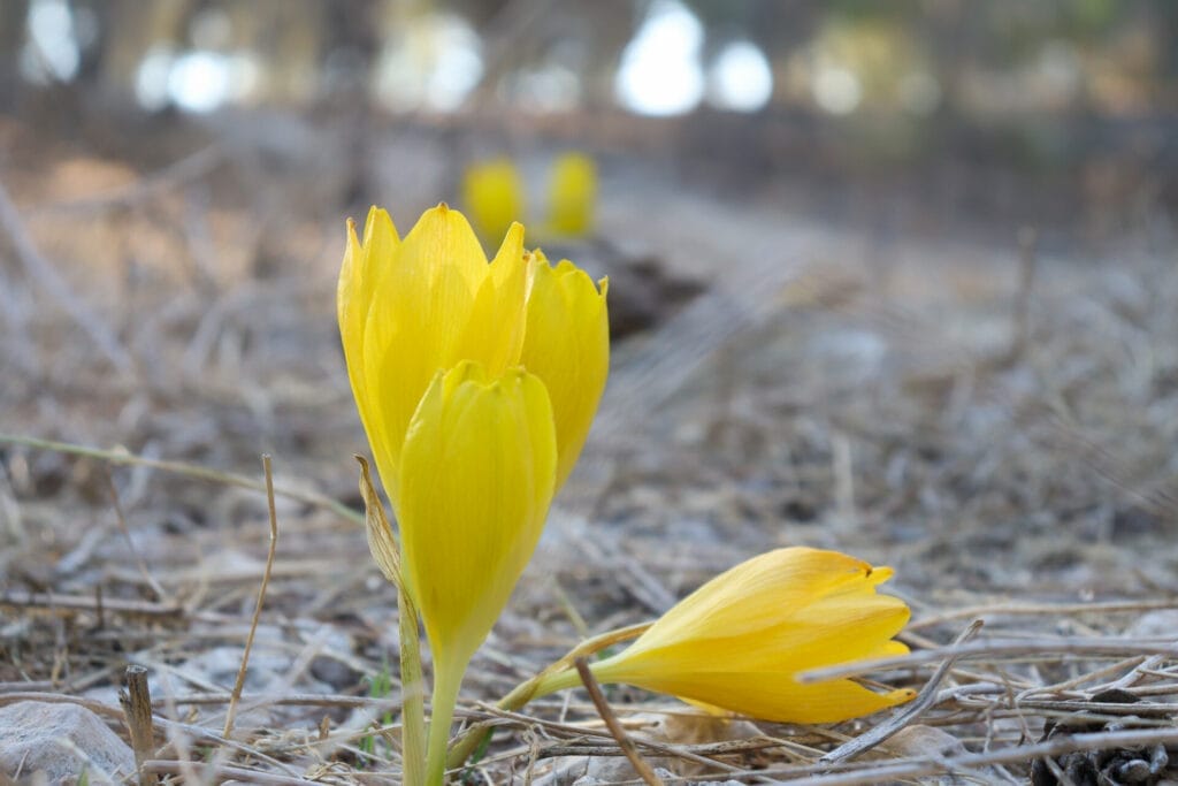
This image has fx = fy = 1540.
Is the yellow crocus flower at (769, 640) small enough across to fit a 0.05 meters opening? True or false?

True

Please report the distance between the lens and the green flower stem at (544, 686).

0.216 meters

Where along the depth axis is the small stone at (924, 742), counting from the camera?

0.229 meters

